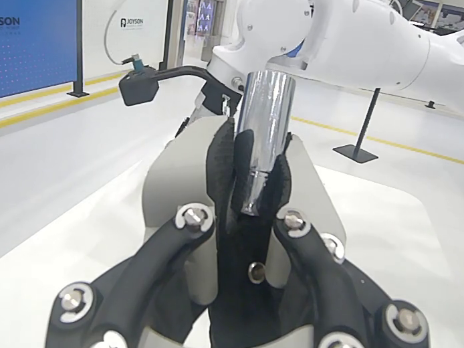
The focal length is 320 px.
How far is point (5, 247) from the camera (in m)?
1.167
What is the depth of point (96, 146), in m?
2.030
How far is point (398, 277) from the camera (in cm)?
47.8
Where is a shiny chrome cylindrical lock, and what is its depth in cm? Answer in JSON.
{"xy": [267, 100], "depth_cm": 11.8}
